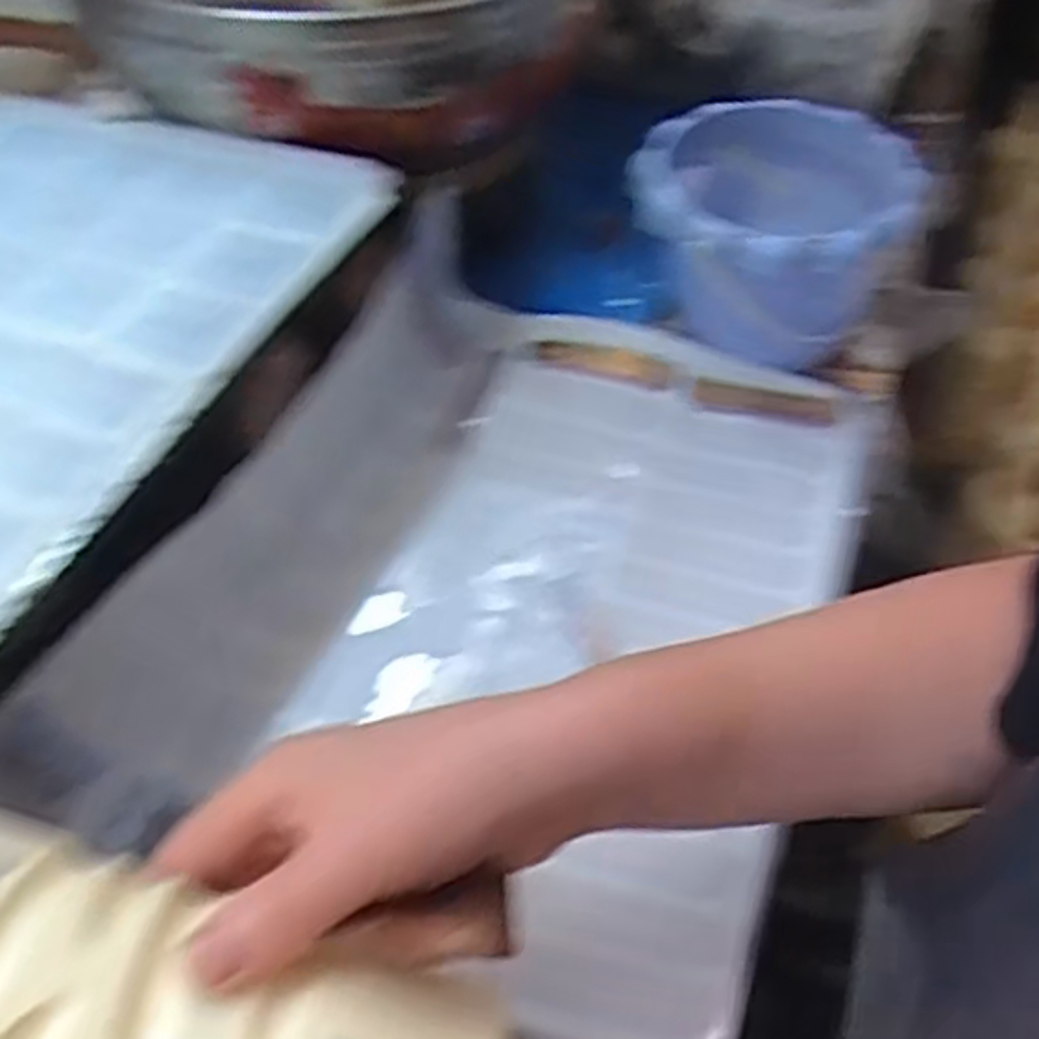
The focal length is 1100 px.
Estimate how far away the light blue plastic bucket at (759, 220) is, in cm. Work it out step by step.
Opposite edges: (627, 189), (930, 189)
Real span ≈ 18.2 cm
Apparent span = 930 - 627 = 303 px
Depth = focal length * real span / apparent span = 1100 * 18.2 / 303 = 66.1 cm
